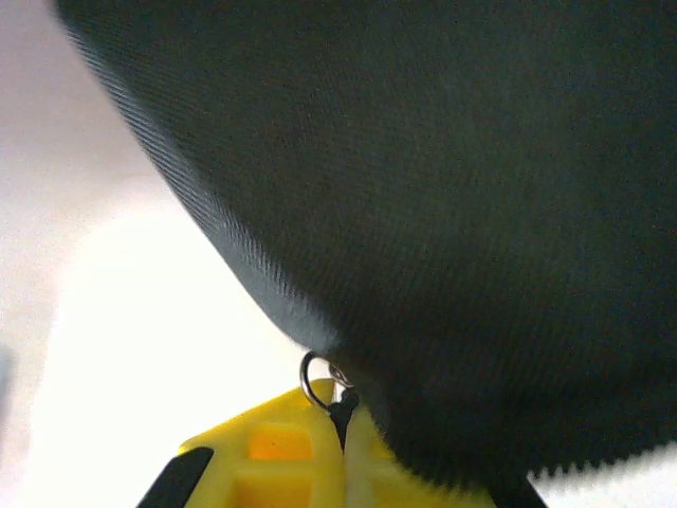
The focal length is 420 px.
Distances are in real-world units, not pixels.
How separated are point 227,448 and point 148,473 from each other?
170 mm

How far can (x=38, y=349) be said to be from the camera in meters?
0.21

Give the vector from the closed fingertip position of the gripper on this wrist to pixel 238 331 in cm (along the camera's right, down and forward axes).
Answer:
(-4.4, 0.0, 8.6)

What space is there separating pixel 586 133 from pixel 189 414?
7.59 inches

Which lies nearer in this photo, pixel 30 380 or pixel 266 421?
pixel 266 421

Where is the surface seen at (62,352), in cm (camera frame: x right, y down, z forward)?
(-13.8, 5.1, 20.9)

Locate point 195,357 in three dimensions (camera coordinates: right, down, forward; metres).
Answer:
(-0.063, 0.047, 0.187)

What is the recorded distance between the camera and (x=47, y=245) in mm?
208

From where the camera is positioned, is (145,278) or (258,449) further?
(145,278)

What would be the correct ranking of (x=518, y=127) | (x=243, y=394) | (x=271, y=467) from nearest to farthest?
(x=271, y=467), (x=518, y=127), (x=243, y=394)

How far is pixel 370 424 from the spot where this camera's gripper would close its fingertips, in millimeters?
23

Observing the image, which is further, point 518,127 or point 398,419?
point 518,127

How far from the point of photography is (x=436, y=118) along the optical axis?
13.6 centimetres

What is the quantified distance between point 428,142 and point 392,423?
9.2 cm

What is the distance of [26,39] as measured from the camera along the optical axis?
206 millimetres

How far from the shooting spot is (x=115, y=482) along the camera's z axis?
203mm

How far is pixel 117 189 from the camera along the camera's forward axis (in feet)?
0.64

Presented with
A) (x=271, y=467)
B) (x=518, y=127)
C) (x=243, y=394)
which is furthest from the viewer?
(x=243, y=394)

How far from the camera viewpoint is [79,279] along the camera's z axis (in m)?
0.20

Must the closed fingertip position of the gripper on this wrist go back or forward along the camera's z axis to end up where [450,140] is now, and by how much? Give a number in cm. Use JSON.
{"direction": "forward", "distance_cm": 3.9}

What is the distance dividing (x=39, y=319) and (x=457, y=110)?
0.730 ft

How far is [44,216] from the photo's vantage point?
20.8 centimetres

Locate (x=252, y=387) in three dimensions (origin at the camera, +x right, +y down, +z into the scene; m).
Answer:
(-0.036, 0.059, 0.180)

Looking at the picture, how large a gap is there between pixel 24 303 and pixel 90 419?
0.07 meters

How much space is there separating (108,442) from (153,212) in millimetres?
117

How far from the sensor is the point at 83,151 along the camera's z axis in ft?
0.65

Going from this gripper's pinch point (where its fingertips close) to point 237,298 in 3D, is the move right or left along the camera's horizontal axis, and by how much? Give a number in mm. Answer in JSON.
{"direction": "left", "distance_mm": 44}
